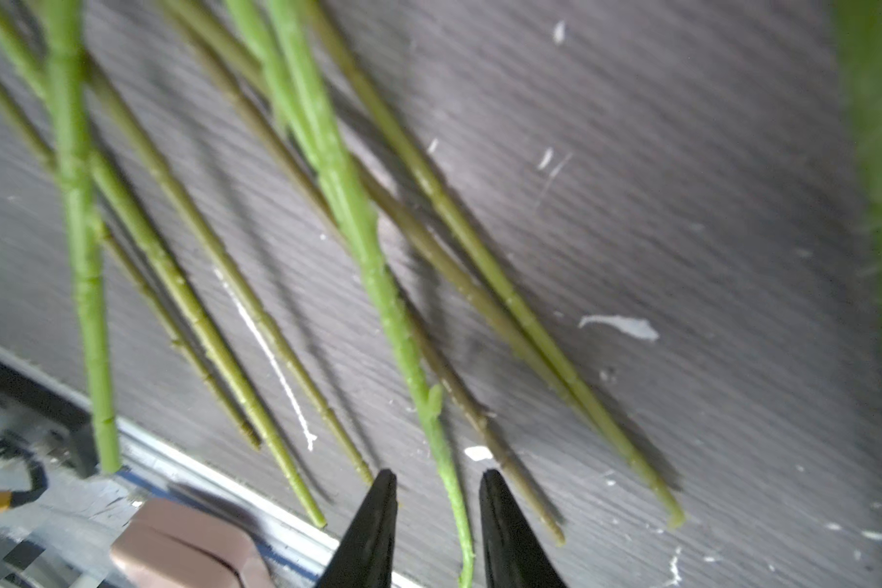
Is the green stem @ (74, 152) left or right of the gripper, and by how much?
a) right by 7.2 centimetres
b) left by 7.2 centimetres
b
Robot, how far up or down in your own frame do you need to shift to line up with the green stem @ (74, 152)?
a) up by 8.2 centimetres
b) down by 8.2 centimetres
a
